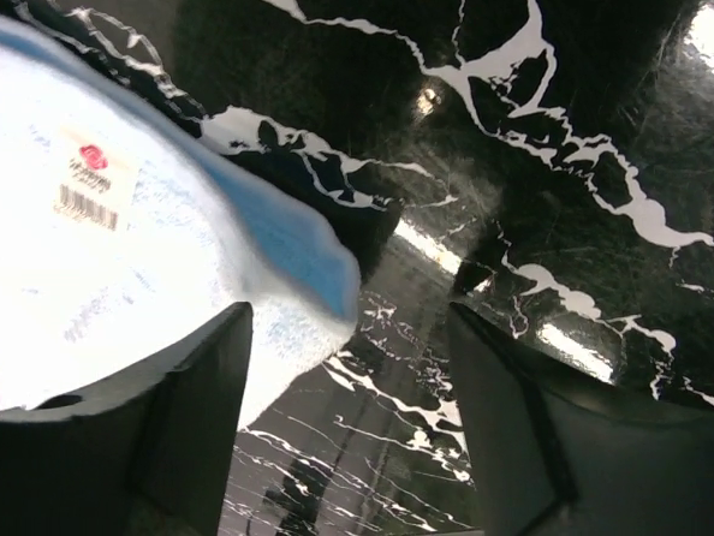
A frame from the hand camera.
distance from fingertips to the label near x=99, y=176: 9 centimeters
